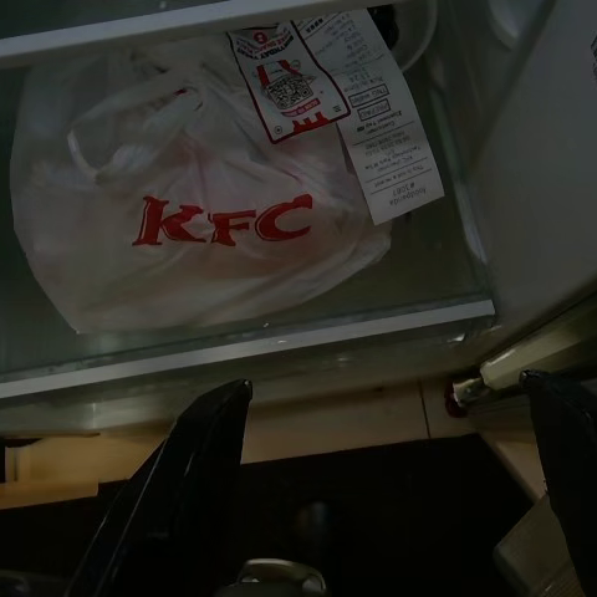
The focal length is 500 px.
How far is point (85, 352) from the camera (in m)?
0.384
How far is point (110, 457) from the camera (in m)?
0.663
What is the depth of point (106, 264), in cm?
31.1
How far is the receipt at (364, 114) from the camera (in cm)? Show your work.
Actual size ≈ 5.1 cm
Endpoints: (338, 125), (411, 97)
Size in the image = √((411 − 338)² + (125 − 97)²) = 78 px
Depth = focal length × actual size / size in the image = 500 × 5.1 / 78 = 32.7 cm
